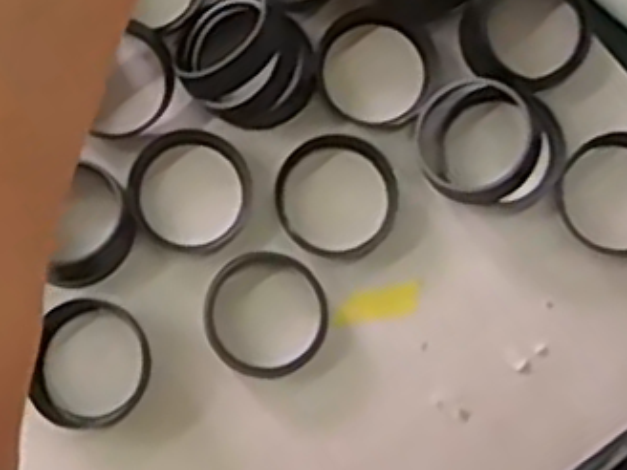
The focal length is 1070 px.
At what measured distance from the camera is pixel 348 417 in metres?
0.38

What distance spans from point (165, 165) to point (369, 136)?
0.07 meters

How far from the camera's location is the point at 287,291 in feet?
1.24

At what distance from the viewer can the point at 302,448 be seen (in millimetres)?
378

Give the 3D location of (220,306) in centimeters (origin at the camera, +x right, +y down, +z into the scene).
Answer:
(-3.3, 2.5, 37.8)

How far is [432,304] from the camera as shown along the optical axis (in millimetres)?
386

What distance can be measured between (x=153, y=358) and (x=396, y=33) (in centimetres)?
14.9

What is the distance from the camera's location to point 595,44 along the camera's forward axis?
1.303 ft

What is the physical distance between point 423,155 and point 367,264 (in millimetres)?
44

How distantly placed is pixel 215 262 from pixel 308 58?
0.08 metres

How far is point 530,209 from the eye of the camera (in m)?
0.39

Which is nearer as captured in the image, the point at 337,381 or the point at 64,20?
the point at 64,20

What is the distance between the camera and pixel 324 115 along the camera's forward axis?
0.39 m

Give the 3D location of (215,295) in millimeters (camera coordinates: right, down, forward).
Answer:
(-35, 21, 379)

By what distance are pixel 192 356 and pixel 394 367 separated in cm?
7.1

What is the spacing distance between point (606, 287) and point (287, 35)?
5.66 inches

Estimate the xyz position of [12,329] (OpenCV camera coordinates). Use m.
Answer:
(-0.052, 0.016, 0.181)

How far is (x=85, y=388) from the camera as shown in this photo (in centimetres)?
37.3

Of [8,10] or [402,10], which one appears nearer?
[8,10]

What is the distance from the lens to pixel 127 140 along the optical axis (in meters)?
0.39
